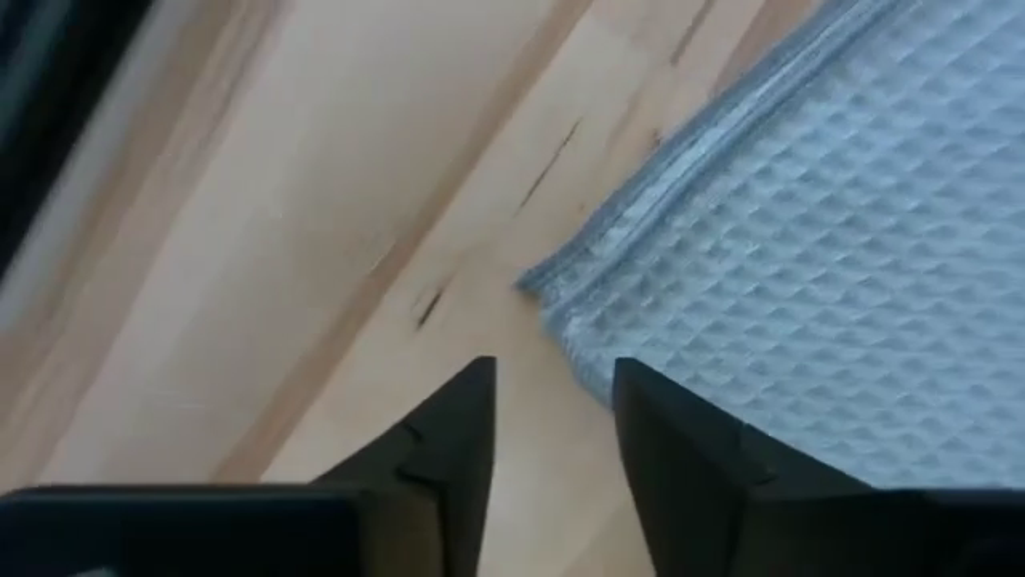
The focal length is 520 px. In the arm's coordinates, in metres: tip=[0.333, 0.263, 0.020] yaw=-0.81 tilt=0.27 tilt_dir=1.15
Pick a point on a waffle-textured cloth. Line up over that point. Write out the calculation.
Waffle-textured cloth: pixel (795, 265)
Spot straight below the gripper: (566, 358)
Gap right in the image ≈ 0.055 m
Gap up in the image ≈ 0.023 m
Image right, in the arm's axes = (cos(yaw), sin(yaw)) = (cos(-0.81), sin(-0.81)) = (0.689, -0.724)
Image up, in the arm's axes = (-sin(yaw), cos(yaw)) = (0.724, 0.689)
Move = gap right × image right + gap up × image up = 0.055 × (0.689, -0.724) + 0.023 × (0.724, 0.689) = (0.055, -0.024) m
Target = tip + move = (0.333, 0.263) + (0.055, -0.024) = (0.388, 0.239) m
Distance to move = √(0.055² + (-0.024)²) = 0.060 m
Lined up already (within 0.02 m)? 0.060 ≥ 0.02, so no
